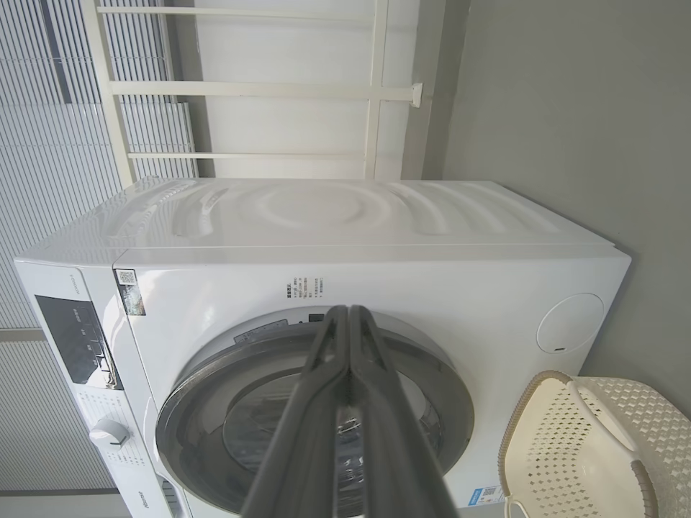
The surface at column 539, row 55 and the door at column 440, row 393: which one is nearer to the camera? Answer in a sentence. Comparing how far the surface at column 539, row 55 and the door at column 440, row 393 are from the camera, the nearer is the door at column 440, row 393.
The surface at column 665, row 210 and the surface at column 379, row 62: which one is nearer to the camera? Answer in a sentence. Comparing how far the surface at column 665, row 210 and the surface at column 379, row 62 are from the camera, the nearer is the surface at column 665, row 210.
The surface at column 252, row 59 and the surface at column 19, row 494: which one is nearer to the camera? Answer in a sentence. Comparing how far the surface at column 252, row 59 and the surface at column 19, row 494 are from the camera, the nearer is the surface at column 252, row 59.
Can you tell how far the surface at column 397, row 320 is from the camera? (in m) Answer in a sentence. The camera is separated from the surface at column 397, row 320 by 0.478 m.
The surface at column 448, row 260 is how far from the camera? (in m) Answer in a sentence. From the lens, the surface at column 448, row 260 is about 0.467 m away.
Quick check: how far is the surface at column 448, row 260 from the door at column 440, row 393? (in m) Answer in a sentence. The Euclidean distance from the surface at column 448, row 260 to the door at column 440, row 393 measures 0.183 m.
